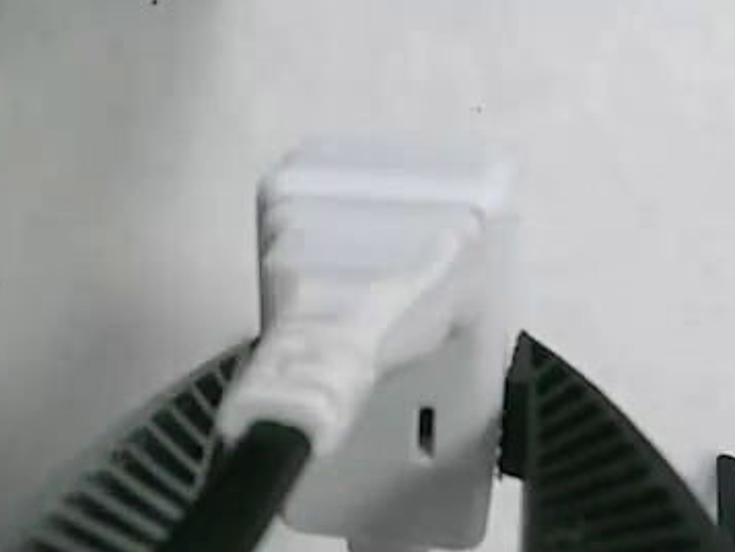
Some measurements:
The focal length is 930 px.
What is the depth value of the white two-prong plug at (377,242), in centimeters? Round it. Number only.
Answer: 11
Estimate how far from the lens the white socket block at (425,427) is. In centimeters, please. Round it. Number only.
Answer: 12
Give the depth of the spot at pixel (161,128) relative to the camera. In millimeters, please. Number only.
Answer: 244
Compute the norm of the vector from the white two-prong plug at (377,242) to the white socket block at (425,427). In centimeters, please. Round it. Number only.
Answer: 3
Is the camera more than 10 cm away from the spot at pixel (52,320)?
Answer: yes
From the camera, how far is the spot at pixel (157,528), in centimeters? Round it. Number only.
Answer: 9
